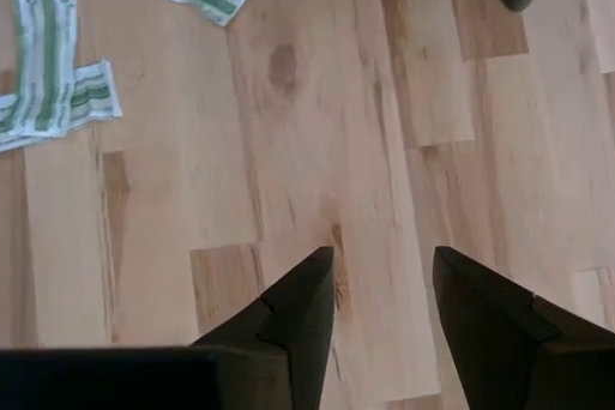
- Is the green-and-white strip packet at (46, 6) to the gripper's left or to its right? Format: JSON
- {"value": "left"}
- Along the gripper's pointing direction, would the green-and-white strip packet at (46, 6) lie beyond a 13 inches advance? Format: JSON
- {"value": false}
